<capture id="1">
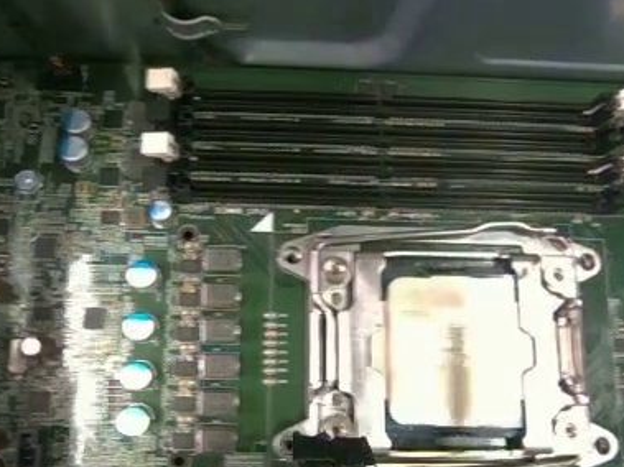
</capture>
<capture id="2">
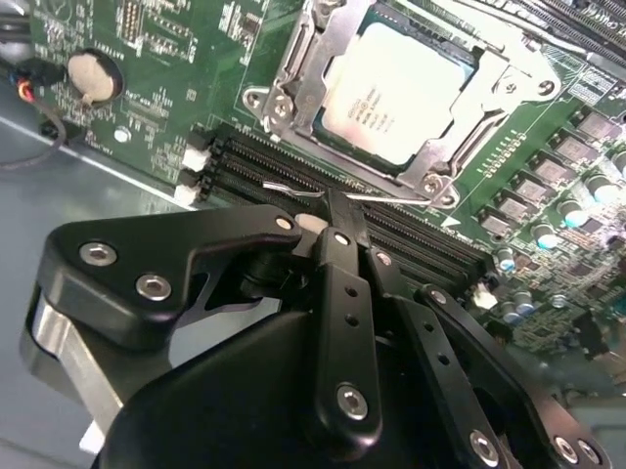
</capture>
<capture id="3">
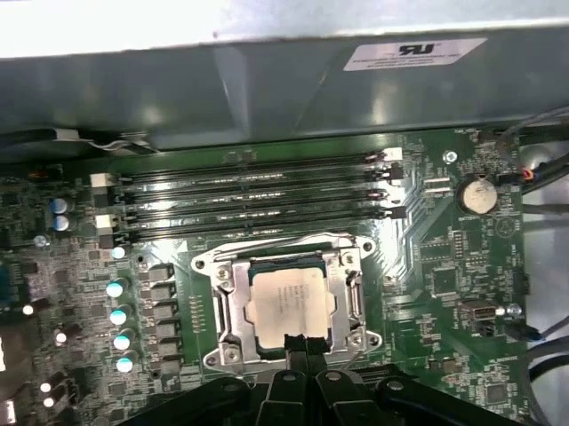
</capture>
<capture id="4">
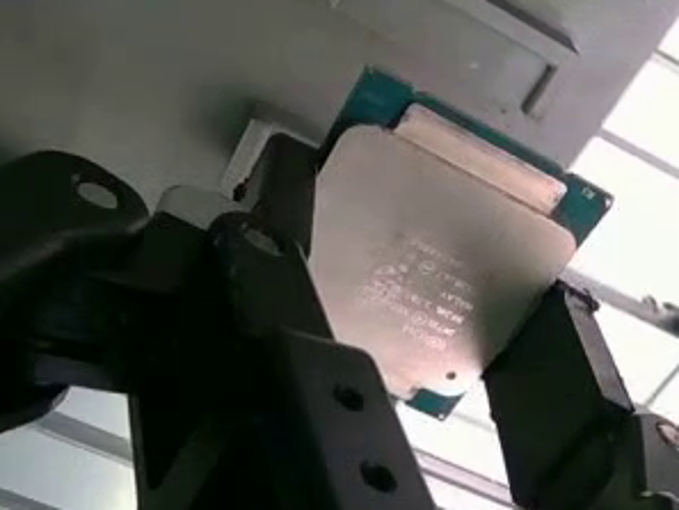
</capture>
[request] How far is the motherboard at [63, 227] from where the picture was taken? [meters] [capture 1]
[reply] 0.200 metres
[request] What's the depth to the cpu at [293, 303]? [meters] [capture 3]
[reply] 0.194 metres
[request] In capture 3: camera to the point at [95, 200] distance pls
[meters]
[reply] 0.174 metres
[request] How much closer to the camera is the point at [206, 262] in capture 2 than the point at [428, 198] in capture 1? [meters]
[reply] 0.123 metres
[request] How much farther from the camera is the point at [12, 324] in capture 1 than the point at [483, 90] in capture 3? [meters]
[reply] 0.066 metres
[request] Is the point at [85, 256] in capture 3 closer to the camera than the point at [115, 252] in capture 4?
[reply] No
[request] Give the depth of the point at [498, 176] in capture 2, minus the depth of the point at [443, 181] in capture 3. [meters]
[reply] -0.042 metres
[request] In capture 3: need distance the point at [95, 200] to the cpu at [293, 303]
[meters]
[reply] 0.116 metres
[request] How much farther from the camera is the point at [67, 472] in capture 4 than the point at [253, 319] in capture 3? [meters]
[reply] 0.094 metres
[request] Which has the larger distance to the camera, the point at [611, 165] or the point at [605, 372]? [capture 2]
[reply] The point at [605, 372]
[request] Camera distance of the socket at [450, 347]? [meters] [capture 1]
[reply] 0.196 metres
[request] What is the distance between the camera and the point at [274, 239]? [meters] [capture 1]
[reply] 0.206 metres
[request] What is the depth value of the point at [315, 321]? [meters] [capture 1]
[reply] 0.199 metres
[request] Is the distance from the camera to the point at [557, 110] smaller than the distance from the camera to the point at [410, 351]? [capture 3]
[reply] Yes
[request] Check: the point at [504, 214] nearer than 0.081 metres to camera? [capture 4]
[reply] No
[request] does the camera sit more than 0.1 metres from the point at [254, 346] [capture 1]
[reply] Yes
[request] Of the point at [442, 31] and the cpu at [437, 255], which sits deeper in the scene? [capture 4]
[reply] The point at [442, 31]
